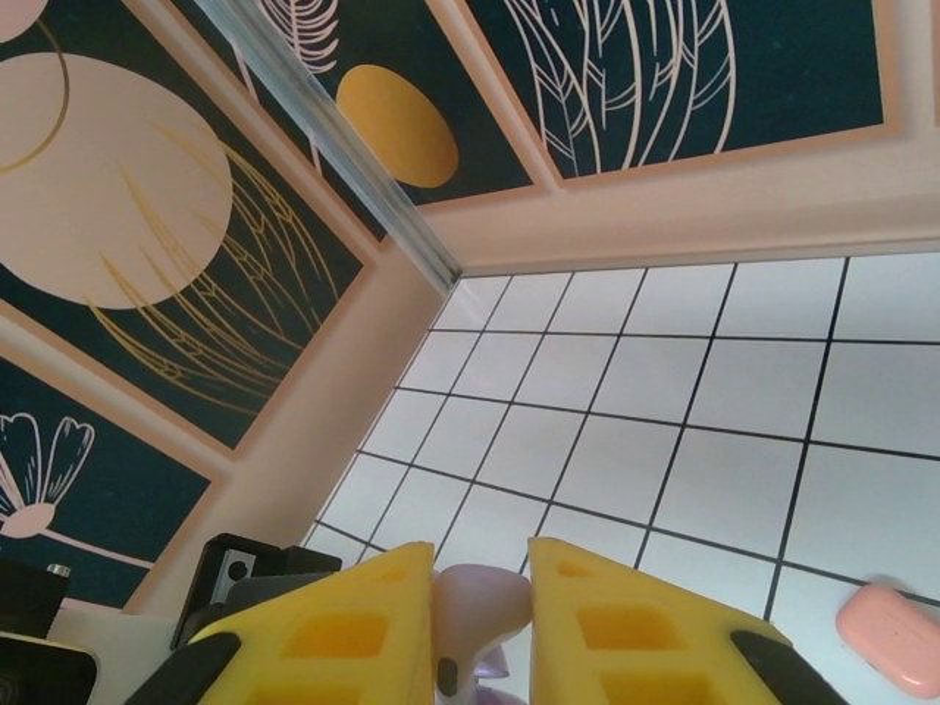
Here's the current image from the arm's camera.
Query: What is the lateral distance, with direction, from the gripper tips to the pink case at (883,624)? In mm, please. Tell me briefly.
Result: Best guess: 245 millimeters to the right.
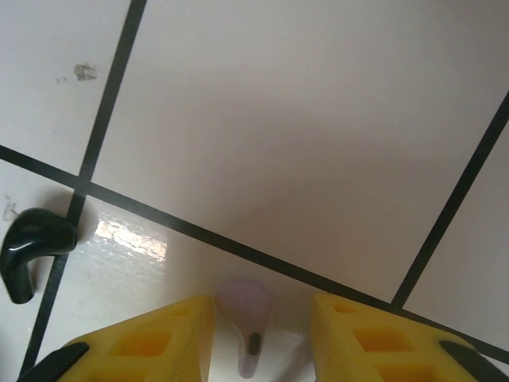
Query: What is the lateral distance, with direction, from the gripper tips to the tiny lilac stemmed plastic earbud at (242,302)? In mm, please. Tell me briefly.
Result: Best guess: 5 millimeters to the left.
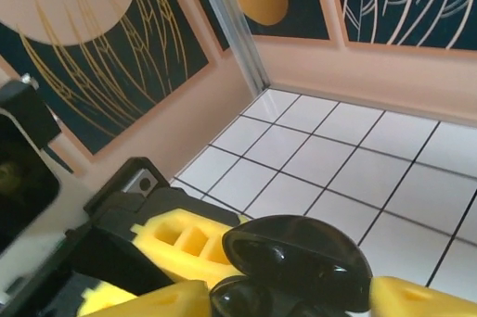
Query: What is the lateral distance, with direction, from the gripper tips to the black charging case at (278,314)? In mm, please. Tell me briefly.
Result: Best guess: 3 millimeters to the left.
